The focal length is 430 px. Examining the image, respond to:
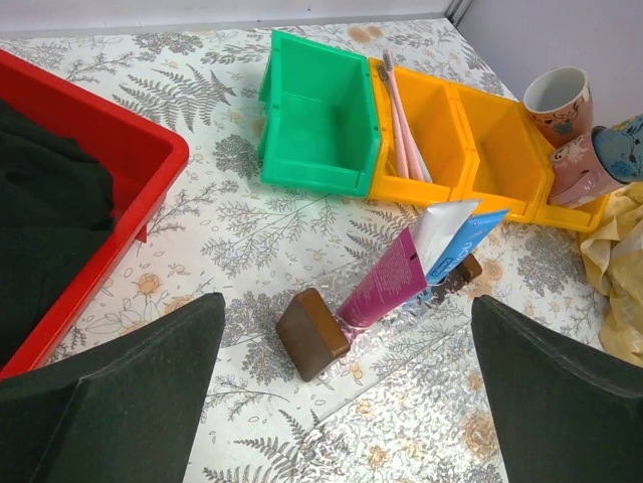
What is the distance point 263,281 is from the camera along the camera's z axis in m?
0.43

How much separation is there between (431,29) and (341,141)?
1.308 feet

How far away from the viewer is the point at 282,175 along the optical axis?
1.497 ft

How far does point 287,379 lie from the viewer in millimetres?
384

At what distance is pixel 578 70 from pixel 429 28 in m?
0.33

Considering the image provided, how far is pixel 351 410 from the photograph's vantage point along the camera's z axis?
386 mm

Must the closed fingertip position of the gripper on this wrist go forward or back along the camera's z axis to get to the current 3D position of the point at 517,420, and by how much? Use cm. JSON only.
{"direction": "back", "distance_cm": 4.5}

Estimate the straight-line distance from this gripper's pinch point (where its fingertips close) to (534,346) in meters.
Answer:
0.07

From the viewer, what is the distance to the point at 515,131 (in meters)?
0.59

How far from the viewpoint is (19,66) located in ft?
1.21

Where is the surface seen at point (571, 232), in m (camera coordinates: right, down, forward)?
(0.376, -0.013, 0.620)

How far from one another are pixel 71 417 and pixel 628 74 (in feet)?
2.85

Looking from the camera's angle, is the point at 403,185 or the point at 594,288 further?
the point at 594,288

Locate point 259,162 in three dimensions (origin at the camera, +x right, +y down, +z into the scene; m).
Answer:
(-0.069, -0.090, 0.500)

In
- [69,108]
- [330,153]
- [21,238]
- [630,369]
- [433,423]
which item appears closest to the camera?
[630,369]

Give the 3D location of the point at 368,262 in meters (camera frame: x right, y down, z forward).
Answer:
(0.052, 0.023, 0.475)

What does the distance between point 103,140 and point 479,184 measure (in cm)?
46.8

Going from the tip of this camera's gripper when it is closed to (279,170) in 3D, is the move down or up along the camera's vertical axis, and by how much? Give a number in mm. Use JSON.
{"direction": "up", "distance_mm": 94}

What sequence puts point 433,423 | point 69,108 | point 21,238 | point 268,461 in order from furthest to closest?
point 433,423 → point 69,108 → point 268,461 → point 21,238

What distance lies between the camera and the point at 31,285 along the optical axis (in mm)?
285

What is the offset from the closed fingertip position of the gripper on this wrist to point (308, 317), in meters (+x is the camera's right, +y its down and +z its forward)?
(-0.019, 0.038, 0.188)

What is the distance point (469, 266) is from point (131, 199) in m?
0.33

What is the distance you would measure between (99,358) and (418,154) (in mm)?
498

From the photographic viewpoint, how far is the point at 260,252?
1.448 feet

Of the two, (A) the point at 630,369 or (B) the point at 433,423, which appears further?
(B) the point at 433,423

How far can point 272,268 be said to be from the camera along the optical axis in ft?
1.43

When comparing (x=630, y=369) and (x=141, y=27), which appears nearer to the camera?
(x=630, y=369)
